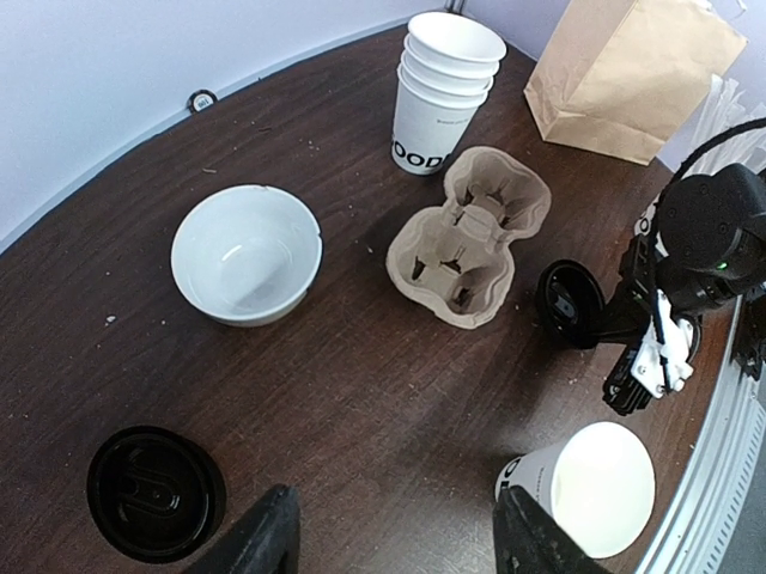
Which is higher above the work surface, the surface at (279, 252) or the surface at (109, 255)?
surface at (279, 252)

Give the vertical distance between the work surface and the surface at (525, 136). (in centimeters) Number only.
0.0

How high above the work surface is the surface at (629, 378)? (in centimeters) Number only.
10.5

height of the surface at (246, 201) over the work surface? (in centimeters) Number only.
5.6

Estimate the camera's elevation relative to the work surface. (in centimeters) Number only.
32.2

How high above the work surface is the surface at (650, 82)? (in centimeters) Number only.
14.2

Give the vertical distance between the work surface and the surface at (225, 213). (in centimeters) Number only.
5.1

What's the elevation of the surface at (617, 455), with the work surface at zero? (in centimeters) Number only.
10.8

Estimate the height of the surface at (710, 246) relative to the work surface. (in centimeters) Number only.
20.5

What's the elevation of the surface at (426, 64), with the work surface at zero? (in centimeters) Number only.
14.4

